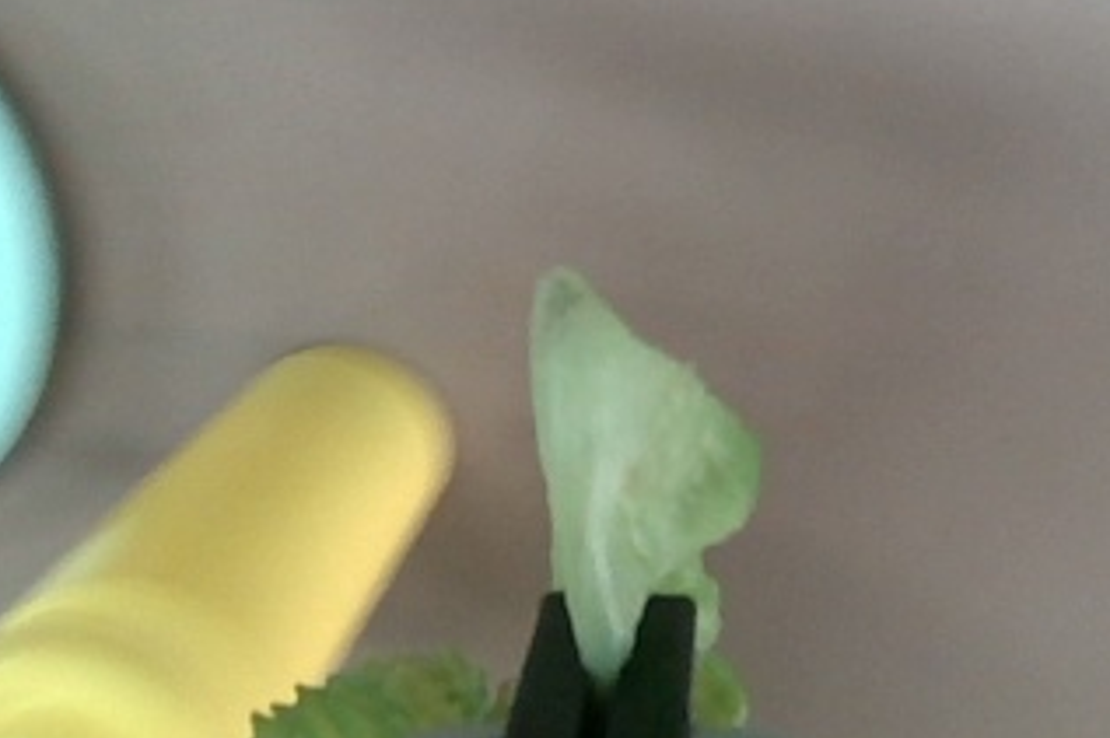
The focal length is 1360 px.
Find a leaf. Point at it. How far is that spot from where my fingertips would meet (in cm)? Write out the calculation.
Where the fingertips would meet: pixel (623, 680), depth ~ 16.4 cm
Leaf: pixel (646, 459), depth ~ 16.7 cm
Forward = object depth - fingertip depth = 16.7 - 16.4 = 0.3 cm
Right of the fingertips ~ 0.3 cm
Down from the fingertips ~ -2.6 cm
Straight-line distance = sqrt(forward**2 + right**2 + down**2) = sqrt(0.3**2 + 0.3**2 + (-2.6)**2) = 2.6 cm
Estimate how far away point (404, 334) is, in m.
0.406
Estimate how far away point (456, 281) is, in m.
0.400
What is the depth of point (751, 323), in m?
0.397
